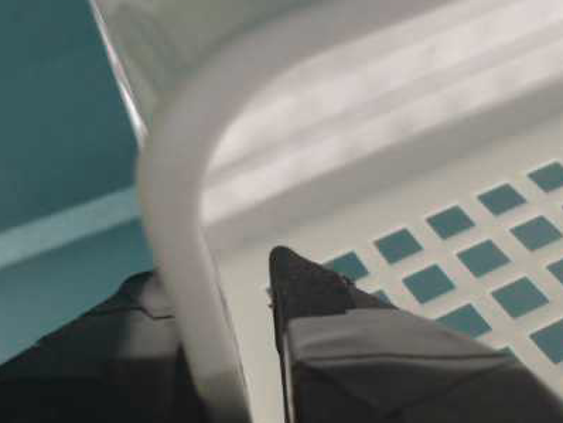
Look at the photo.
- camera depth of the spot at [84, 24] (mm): 315
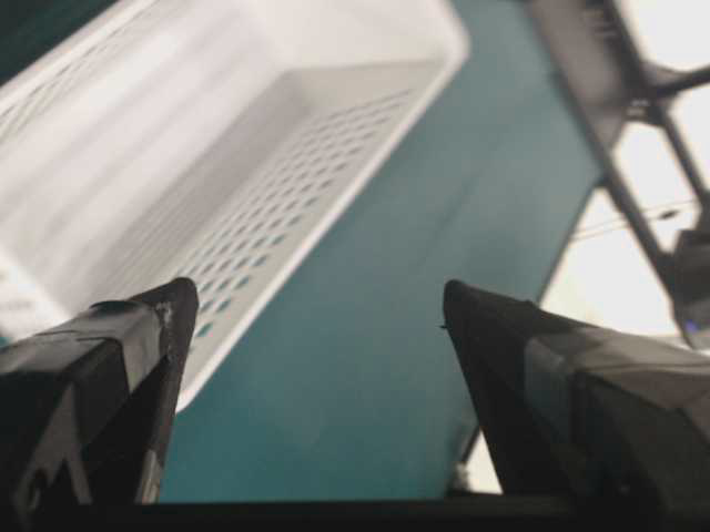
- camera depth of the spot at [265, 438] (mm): 465
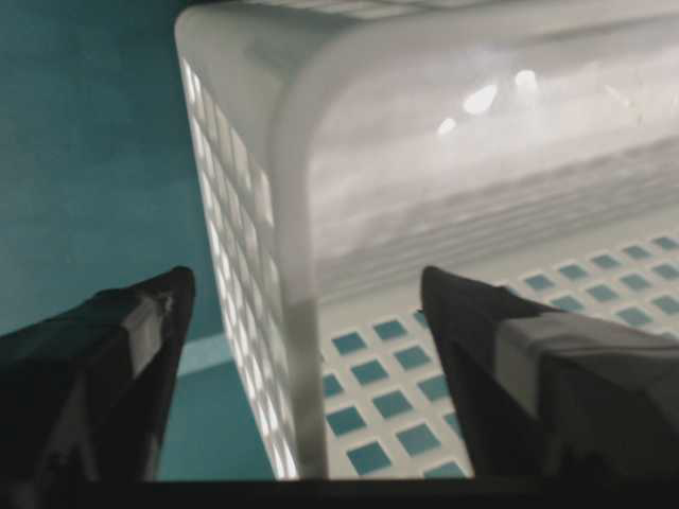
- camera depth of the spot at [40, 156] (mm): 189
